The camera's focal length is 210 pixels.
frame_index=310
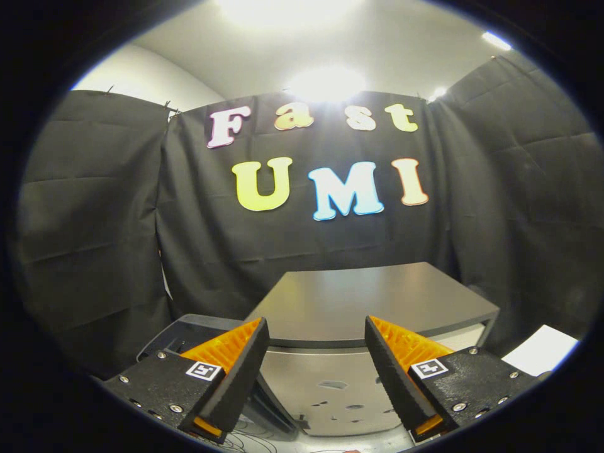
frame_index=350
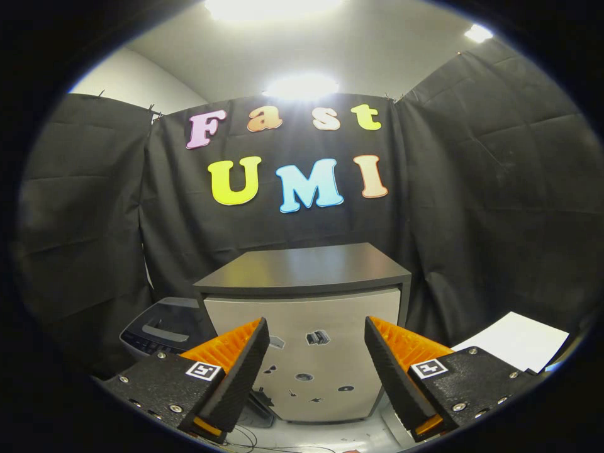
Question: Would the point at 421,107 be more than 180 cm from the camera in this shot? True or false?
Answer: false

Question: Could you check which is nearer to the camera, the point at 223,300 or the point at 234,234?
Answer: the point at 223,300

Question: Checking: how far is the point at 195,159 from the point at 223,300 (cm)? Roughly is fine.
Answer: about 113 cm

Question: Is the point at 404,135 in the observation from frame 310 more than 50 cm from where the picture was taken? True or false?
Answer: true

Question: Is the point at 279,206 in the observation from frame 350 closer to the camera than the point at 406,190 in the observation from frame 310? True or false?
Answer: false

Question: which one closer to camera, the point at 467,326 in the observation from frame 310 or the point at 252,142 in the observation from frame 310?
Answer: the point at 467,326 in the observation from frame 310

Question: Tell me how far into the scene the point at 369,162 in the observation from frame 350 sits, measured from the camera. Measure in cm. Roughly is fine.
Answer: about 111 cm

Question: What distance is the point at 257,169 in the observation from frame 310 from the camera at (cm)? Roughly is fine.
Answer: about 105 cm

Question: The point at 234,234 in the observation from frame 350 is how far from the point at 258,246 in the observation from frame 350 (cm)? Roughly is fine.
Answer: about 16 cm

